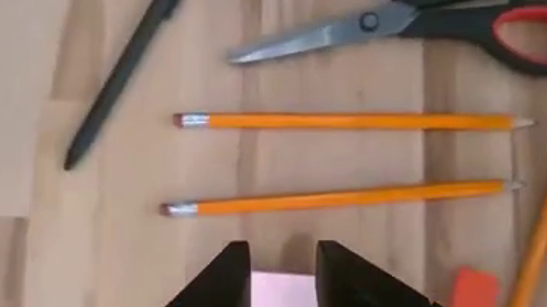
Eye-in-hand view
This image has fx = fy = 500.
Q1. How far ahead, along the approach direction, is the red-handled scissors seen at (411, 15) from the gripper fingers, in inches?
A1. 7.0 in

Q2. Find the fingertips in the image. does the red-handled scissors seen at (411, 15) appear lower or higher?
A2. Higher

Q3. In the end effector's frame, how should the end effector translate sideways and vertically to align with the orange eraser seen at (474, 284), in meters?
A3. 0.104 m to the right, then 0.082 m down

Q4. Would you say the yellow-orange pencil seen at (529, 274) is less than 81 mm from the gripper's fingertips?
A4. No

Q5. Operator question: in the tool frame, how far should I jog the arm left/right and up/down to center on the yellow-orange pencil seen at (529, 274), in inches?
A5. 5.1 in to the right, then 3.0 in down

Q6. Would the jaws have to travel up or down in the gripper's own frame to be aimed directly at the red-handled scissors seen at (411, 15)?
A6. Up

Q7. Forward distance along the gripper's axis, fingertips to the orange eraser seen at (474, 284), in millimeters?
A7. 113 mm

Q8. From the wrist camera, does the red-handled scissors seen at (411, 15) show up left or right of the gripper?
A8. Right

